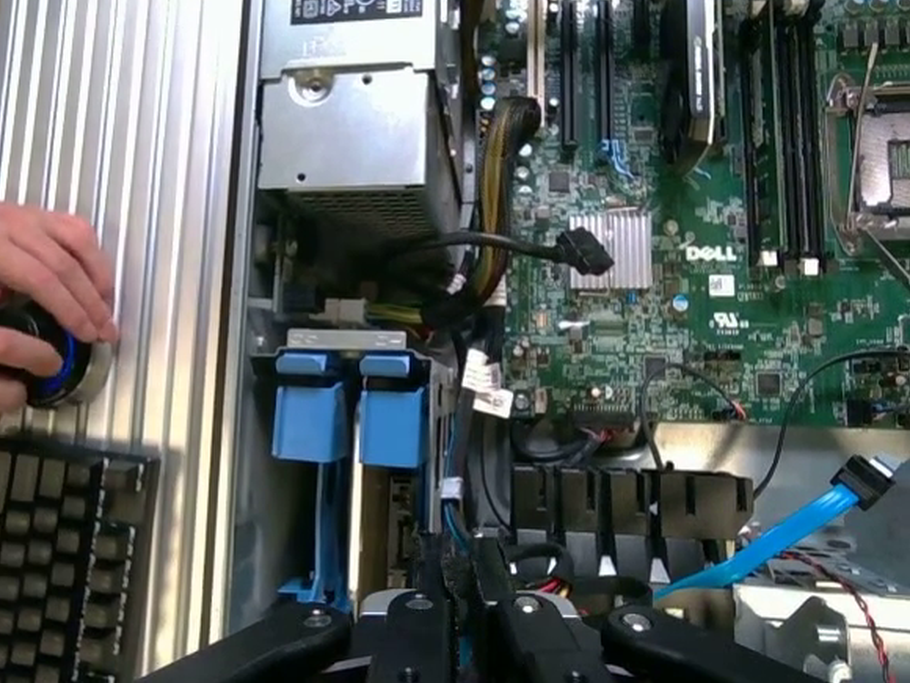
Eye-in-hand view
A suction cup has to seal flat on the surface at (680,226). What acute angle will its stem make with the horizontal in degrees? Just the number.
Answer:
87
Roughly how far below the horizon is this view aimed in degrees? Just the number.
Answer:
83
